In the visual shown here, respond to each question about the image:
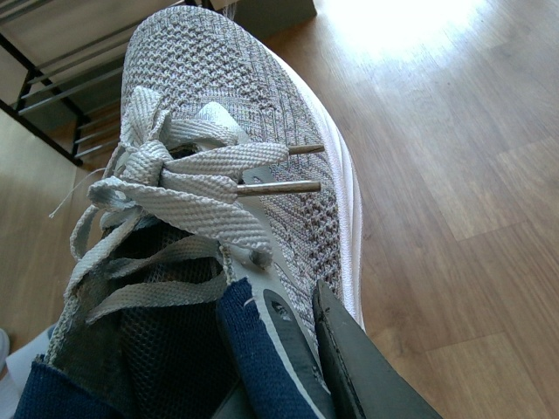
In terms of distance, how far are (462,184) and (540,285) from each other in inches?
7.48

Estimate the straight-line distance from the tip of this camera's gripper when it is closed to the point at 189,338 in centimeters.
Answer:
5.1

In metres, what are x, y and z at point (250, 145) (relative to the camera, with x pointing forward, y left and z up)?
(0.102, 0.009, 0.020)

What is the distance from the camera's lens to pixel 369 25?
85.5cm

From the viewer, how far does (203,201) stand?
8.5cm

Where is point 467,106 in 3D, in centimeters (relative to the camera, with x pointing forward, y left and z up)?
(65.3, -35.6, 20.4)

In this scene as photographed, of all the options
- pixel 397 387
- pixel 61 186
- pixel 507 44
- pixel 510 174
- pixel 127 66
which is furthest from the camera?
pixel 61 186

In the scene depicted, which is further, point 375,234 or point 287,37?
point 287,37

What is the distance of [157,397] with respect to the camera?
119mm

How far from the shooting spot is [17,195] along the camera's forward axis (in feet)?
3.101

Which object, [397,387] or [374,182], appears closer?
[397,387]

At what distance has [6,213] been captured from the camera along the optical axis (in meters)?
0.921

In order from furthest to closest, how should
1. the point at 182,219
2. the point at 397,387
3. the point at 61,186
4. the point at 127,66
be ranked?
the point at 61,186
the point at 127,66
the point at 182,219
the point at 397,387

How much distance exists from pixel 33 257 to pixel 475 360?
91.4cm

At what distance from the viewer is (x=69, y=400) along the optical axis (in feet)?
0.322

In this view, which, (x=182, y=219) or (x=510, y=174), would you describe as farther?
(x=510, y=174)

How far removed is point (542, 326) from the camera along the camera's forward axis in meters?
0.459

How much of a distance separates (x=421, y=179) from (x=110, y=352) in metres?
0.591

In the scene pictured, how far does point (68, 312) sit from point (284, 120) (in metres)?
0.108

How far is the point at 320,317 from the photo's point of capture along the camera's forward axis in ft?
0.256

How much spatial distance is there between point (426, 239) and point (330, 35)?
60.6 centimetres

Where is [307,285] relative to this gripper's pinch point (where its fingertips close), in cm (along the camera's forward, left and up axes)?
(-1.4, 0.1, 0.5)

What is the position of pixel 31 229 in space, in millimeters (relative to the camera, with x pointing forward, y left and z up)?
(859, 617, -39)

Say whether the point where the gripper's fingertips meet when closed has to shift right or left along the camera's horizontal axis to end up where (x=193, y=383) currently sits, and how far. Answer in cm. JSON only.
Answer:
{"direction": "left", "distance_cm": 3.8}

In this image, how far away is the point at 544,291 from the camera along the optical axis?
1.565 feet

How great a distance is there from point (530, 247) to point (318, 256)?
526 mm

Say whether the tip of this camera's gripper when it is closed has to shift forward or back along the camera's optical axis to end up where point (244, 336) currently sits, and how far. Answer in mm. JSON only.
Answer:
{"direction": "back", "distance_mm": 30}
